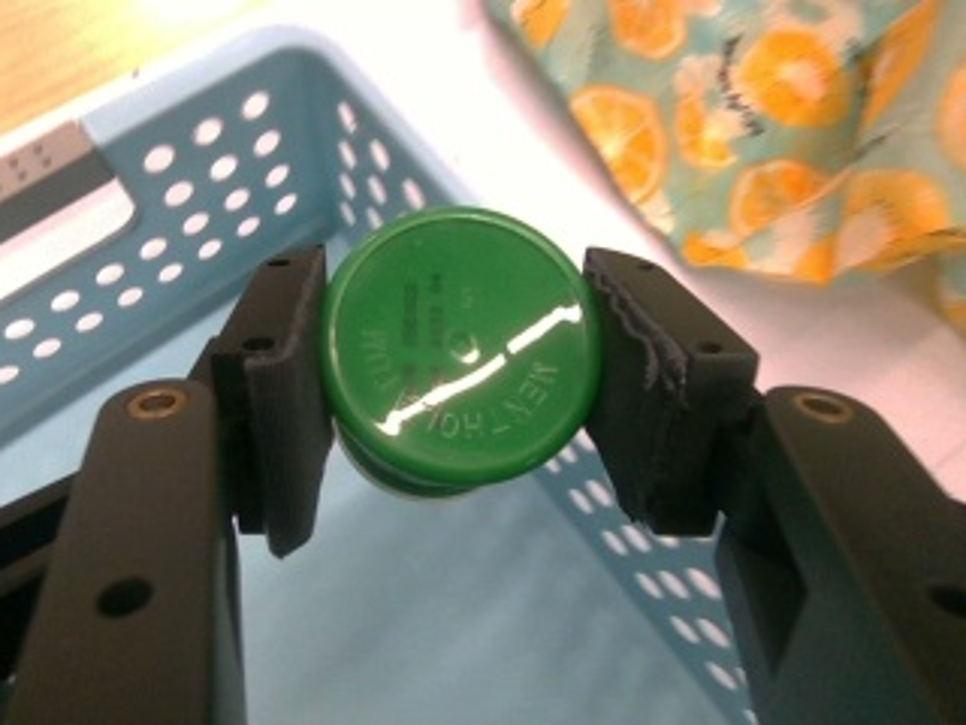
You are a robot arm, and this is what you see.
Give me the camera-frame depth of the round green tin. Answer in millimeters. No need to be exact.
95

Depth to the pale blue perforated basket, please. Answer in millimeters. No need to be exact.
185

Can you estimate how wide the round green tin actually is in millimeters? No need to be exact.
40

